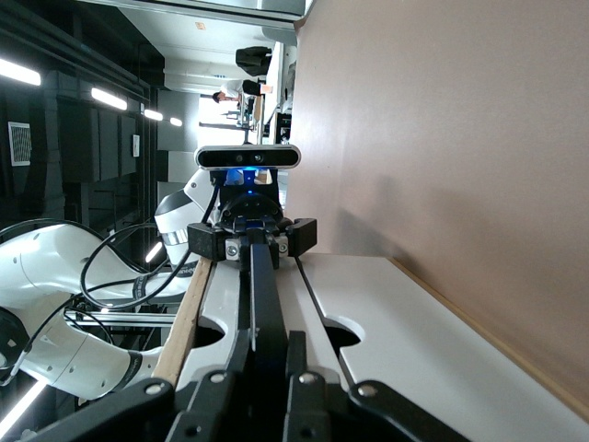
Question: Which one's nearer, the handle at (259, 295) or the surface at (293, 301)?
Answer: The handle at (259, 295) is closer to the camera.

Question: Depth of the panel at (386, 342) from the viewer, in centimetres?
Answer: It's 20.1 centimetres away.

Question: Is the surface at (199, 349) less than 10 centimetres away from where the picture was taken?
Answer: No

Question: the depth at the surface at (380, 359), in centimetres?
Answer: The camera is 18.3 centimetres from the surface at (380, 359).

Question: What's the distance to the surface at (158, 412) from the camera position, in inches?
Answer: Close to 4.1 inches.

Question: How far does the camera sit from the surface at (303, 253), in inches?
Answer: I'd say 13.9 inches.

